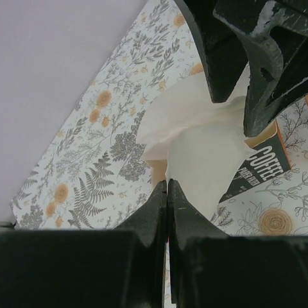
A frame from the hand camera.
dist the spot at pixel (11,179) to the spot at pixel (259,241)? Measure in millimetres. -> Around 648 mm.
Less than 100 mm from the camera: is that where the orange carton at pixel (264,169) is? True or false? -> False.
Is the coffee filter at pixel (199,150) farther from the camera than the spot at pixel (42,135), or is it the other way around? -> The spot at pixel (42,135).
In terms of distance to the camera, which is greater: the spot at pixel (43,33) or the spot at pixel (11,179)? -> The spot at pixel (11,179).
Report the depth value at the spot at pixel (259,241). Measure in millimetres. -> Around 32 mm.
